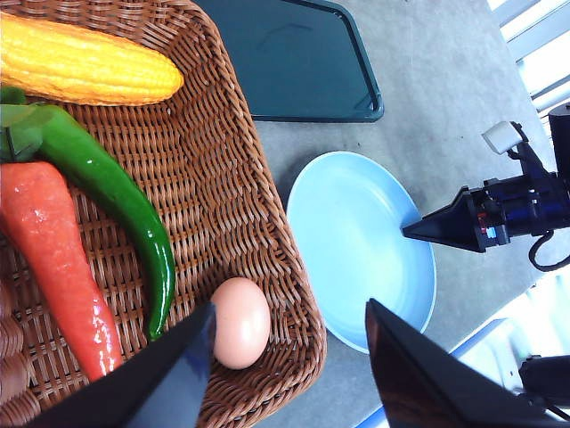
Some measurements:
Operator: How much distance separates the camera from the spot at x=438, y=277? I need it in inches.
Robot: The camera is 19.3 in from the spot at x=438, y=277.
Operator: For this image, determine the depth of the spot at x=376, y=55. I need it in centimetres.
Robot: Roughly 57.3 cm.
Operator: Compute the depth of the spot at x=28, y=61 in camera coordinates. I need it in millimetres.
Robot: It's 230 mm away.
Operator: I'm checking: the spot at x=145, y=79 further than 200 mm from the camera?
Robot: yep
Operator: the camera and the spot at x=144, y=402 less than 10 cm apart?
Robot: yep
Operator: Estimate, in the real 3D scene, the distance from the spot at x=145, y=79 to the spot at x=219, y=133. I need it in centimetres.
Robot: It's about 6.2 cm.
